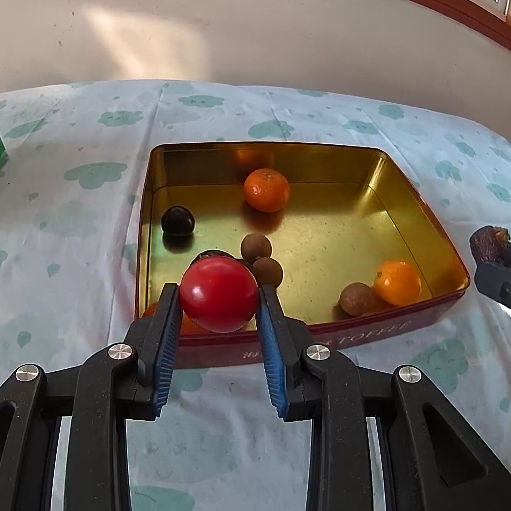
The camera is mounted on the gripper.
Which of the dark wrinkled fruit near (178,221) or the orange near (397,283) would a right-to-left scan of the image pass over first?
the orange

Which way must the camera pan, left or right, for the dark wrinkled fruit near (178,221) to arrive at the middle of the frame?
left

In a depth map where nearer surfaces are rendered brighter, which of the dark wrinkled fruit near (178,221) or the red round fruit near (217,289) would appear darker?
the dark wrinkled fruit

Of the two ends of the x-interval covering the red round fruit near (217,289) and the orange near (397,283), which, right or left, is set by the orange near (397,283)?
right

